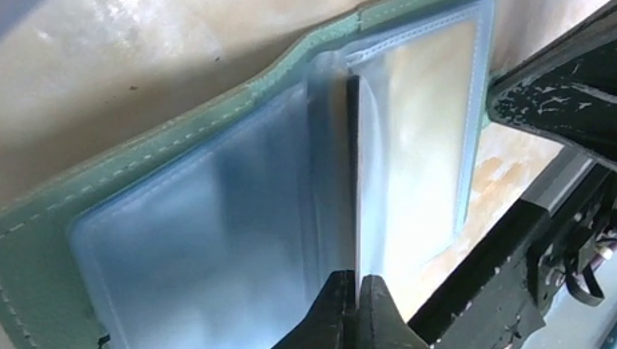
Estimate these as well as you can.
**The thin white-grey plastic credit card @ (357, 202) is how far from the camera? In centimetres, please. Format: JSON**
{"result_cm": 16.9}

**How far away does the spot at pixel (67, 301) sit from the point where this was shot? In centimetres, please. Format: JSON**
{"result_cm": 12.2}

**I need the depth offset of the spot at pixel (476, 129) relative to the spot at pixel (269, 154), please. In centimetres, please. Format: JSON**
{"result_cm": 6.5}

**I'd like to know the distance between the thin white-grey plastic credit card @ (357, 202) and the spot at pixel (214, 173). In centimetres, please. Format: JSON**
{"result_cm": 5.1}

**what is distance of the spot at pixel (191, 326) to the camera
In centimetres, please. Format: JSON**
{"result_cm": 14.9}

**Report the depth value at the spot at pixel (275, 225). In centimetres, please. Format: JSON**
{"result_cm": 15.5}

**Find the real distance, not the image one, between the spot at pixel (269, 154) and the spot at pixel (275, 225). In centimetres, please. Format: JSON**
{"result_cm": 2.2}

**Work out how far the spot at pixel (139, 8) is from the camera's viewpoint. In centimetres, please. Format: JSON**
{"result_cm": 10.9}

